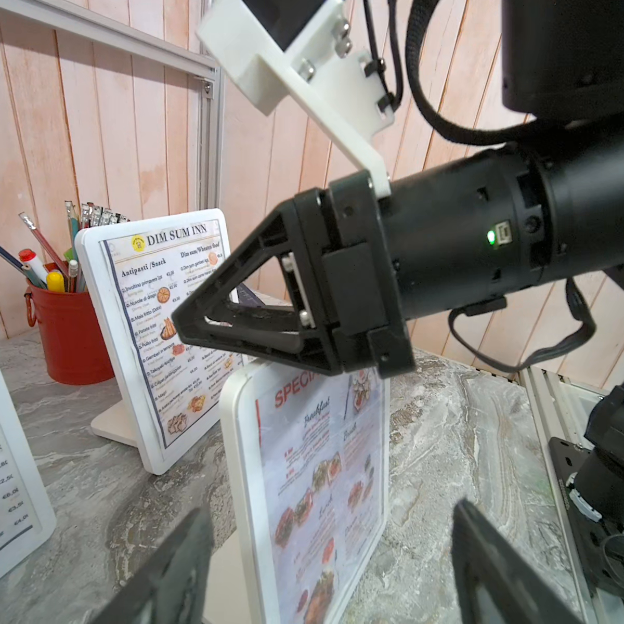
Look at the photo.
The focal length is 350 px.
Estimate the left/right move needed to align the gripper with the red pencil cup seen at (70, 335). Tell me briefly.
=> 29.2 centimeters to the left, more or less.
Robot self-check: advance 51 centimeters in gripper direction; still short of the red pencil cup seen at (70, 335)? Reply YES or NO.
=> NO
